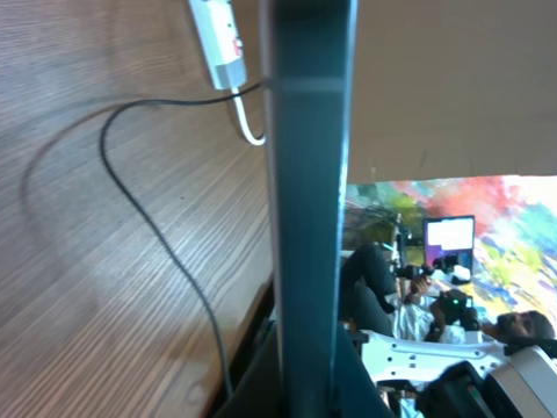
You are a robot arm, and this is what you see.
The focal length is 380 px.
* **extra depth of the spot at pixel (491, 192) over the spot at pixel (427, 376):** 1856 mm.
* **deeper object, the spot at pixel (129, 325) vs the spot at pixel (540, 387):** The spot at pixel (129, 325).
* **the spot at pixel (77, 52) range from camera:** 309 mm.
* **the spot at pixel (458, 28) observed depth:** 694 mm.
